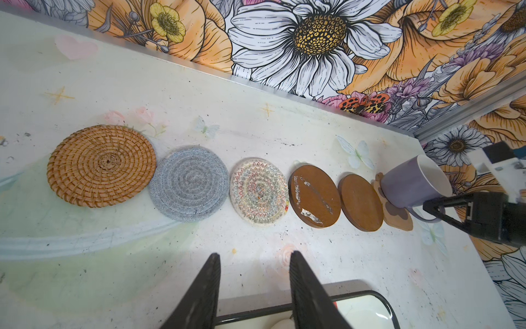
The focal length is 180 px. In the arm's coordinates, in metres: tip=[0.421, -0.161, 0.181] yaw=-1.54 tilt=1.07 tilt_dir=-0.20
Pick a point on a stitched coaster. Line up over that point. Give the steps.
Stitched coaster: pixel (189, 184)
Going straight down, the gripper lands at: (202, 275)
Offset right in the picture ≈ -0.035 m
Offset up in the picture ≈ 0.104 m
Picture right, in the arm's axes = (cos(yaw), sin(yaw)) = (cos(-1.54), sin(-1.54)) = (0.031, -1.000)
Picture up, in the arm's axes = (-sin(yaw), cos(yaw)) = (1.000, 0.031)
Move = offset right × picture right + offset up × picture up = -0.035 × (0.031, -1.000) + 0.104 × (1.000, 0.031) = (0.103, 0.038) m
New position = tip + move = (0.421, -0.161) + (0.103, 0.038) = (0.524, -0.123) m
Distance to move = √(0.103² + 0.038²) = 0.110 m
Lined up to begin with (within 0.02 m)? 0.110 ≥ 0.02, so no
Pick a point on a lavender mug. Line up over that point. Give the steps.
Lavender mug: pixel (415, 182)
Going straight down, the gripper lands at: (202, 275)
Offset right in the picture ≈ 0.374 m
Offset up in the picture ≈ 0.145 m
Picture right, in the arm's axes = (cos(yaw), sin(yaw)) = (cos(-1.54), sin(-1.54)) = (0.031, -1.000)
Picture up, in the arm's axes = (-sin(yaw), cos(yaw)) = (1.000, 0.031)
Move = offset right × picture right + offset up × picture up = 0.374 × (0.031, -1.000) + 0.145 × (1.000, 0.031) = (0.157, -0.370) m
New position = tip + move = (0.421, -0.161) + (0.157, -0.370) = (0.578, -0.531) m
Distance to move = √(0.157² + (-0.370)²) = 0.402 m
Lined up to begin with (within 0.02 m)? 0.402 ≥ 0.02, so no
